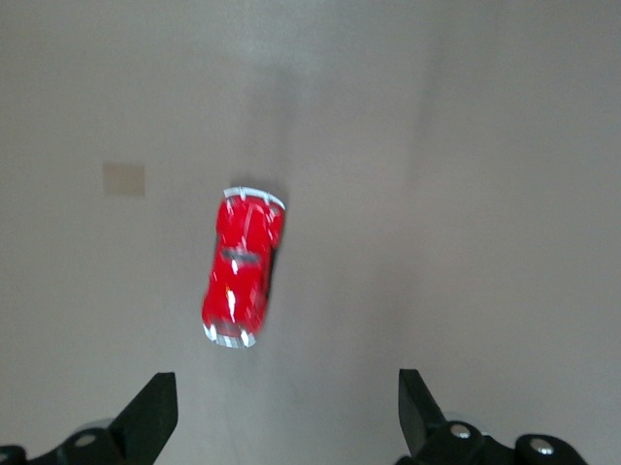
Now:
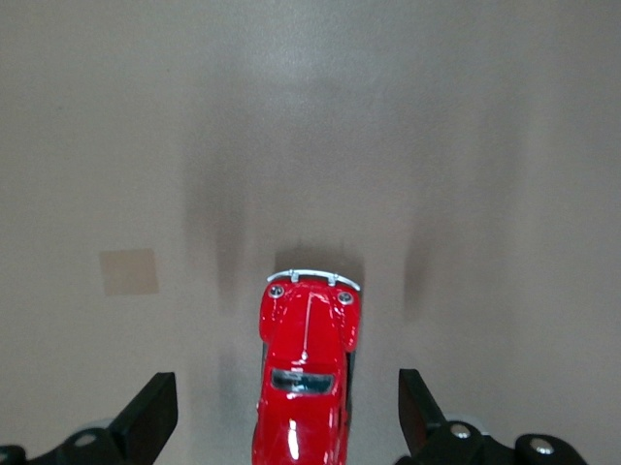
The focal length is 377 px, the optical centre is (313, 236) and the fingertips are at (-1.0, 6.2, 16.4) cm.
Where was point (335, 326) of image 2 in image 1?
[265, 228]
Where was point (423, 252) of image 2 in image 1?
[334, 190]
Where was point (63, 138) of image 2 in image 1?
[84, 76]
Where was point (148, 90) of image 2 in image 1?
[153, 51]
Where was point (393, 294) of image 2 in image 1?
[307, 215]
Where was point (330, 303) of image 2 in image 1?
[264, 214]
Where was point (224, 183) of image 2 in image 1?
[200, 125]
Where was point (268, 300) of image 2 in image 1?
[223, 207]
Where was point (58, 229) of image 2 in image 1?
[73, 142]
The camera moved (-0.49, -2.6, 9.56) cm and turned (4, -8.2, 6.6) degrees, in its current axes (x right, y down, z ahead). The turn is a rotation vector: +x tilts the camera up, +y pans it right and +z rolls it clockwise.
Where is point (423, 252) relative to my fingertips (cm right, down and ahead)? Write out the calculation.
In image 1: (334, 190)
Lens distortion: small
Without the rotation = (334, 190) rotated by (-4, 8.2, -6.6) degrees = (385, 211)
Disparity in y = 211 - 252 = -41 px
Pixels from centre = 211 - 236 = -25 px
Depth = (focal length * move down - pixels from centre * move ahead) / disparity = (377 * (-2.6) - (-25) * 9.56) / (-41) = (-980.2 - (-239)) / (-41) = -741.2 / (-41) = 18.1 cm
Right of the camera = (x - centre x) * depth / focal length = (423 - 313) * 18.1 / 377 = 5.3 cm
Down from the camera = (y - centre y) * depth / focal length = (252 - 236) * 18.1 / 377 = 0.8 cm
From the fingertips = (right, down, depth) - fingertips = (5.3, 0.8, 18.1) - (-1.0, 6.2, 16.4) = (6.3, -5.4, 1.7) cm
Between the fingers? no
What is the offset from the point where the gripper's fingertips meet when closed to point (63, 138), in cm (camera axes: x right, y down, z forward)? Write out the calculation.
In image 1: (84, 76)
Lens distortion: small
Without the rotation = (84, 76) rotated by (-4, 8.2, -6.6) degrees = (143, 138)
Disparity in x = 143 - 63 = 80 px
Pixels from centre = 143 - 313 = -170 px
Depth = (focal length * move right - pixels from centre * move ahead) / disparity = (377 * (-0.49) - (-170) * 9.56) / 80 = (-184.73 - (-1625.2)) / 80 = 1440.47 / 80 = 18.0 cm
Right of the camera: about -12.1 cm
Down from the camera: about -4.8 cm
From the fingertips = (right, down, depth) - fingertips = (-12.1, -4.8, 18.0) - (-1.0, 6.2, 16.4) = (-11.1, -11.0, 1.6) cm
Between the fingers? no
